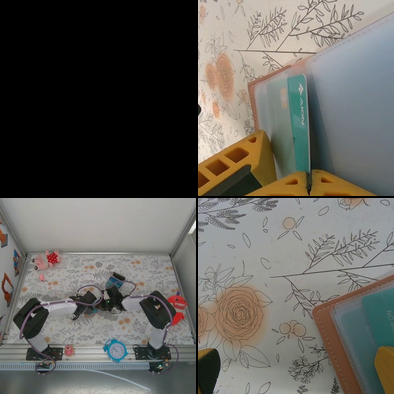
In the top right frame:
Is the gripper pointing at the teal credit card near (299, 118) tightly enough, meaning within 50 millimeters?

yep

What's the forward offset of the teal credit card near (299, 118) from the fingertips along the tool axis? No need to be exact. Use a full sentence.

Measured along the approach axis, the fingertips are short of the teal credit card near (299, 118) by 2 centimeters.

